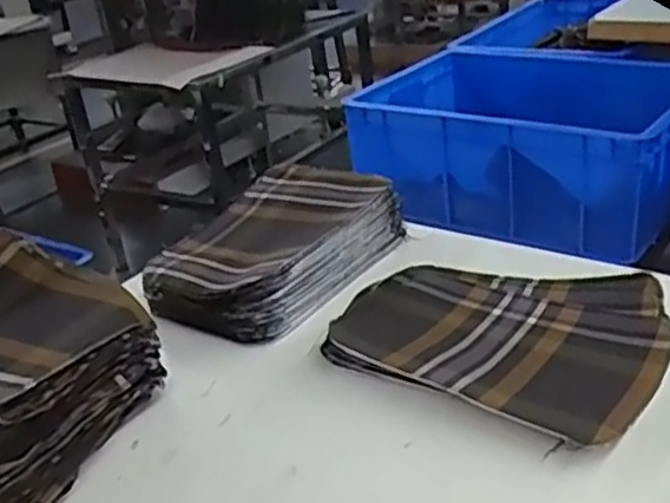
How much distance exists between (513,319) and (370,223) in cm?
15.7

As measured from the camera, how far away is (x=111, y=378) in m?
0.463

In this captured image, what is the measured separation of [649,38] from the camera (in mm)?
1419

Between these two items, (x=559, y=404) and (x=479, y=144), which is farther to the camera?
(x=479, y=144)

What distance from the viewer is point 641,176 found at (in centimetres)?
107.0

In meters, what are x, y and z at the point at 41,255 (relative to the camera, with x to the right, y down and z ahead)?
(-0.199, 0.003, 0.541)

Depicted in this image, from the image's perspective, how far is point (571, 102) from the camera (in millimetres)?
1508

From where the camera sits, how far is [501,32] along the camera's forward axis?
1.832 metres

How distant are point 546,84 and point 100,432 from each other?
125.9 cm

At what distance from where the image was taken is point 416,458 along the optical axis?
0.450 m

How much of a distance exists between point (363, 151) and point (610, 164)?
43.5 centimetres

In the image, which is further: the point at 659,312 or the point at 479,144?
the point at 479,144

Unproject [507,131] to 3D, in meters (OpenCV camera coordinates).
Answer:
(0.257, -0.178, 1.173)

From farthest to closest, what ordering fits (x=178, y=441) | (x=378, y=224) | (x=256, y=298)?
(x=378, y=224) > (x=256, y=298) > (x=178, y=441)

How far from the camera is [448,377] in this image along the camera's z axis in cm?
47.7

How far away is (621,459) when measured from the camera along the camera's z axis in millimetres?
427

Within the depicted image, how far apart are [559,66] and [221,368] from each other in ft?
3.778

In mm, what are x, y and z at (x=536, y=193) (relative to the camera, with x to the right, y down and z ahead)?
(302, -88, 1181)

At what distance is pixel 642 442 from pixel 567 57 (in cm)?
118.8

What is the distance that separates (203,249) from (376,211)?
0.148 m

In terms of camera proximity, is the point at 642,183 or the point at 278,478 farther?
the point at 642,183

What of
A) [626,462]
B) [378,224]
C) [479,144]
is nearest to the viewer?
[626,462]

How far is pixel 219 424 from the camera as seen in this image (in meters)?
0.499
